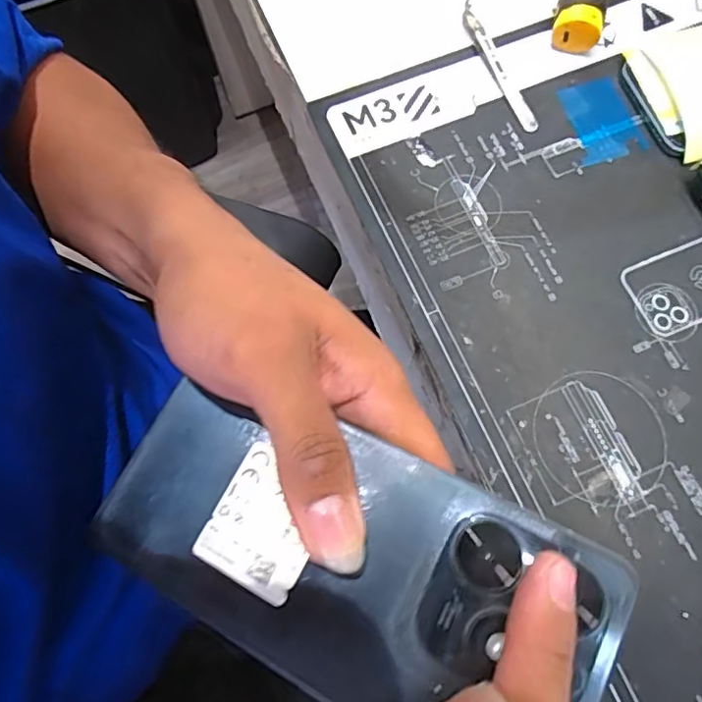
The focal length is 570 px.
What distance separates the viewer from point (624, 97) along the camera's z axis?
14.83 inches

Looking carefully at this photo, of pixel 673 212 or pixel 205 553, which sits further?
pixel 673 212

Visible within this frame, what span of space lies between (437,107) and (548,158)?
0.081 m

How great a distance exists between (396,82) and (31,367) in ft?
0.946

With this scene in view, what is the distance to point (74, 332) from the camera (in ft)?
0.902

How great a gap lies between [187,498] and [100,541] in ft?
0.105

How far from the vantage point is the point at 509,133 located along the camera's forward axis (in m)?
0.372

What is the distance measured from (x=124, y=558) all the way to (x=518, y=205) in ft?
0.965

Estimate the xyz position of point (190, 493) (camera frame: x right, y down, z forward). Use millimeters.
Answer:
(-54, 48, 193)

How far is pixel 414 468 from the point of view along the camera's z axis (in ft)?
0.609

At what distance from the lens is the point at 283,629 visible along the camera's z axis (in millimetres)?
174

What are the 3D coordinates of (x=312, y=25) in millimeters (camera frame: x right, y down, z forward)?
(-36, -307, 528)

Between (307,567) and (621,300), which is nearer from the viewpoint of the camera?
(307,567)

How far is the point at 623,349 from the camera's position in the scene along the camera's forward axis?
1.073ft

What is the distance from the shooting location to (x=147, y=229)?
230 mm

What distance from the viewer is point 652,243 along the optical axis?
0.344 m

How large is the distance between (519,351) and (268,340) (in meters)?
0.201

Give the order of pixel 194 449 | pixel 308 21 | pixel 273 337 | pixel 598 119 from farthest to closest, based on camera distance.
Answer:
pixel 308 21 → pixel 598 119 → pixel 194 449 → pixel 273 337

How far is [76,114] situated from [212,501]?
8.61 inches

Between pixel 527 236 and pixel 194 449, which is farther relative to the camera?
pixel 527 236

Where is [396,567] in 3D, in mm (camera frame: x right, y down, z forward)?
(14, 66, 175)

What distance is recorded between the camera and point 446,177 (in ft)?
1.194

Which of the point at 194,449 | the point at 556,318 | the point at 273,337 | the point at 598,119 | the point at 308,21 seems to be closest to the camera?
the point at 273,337
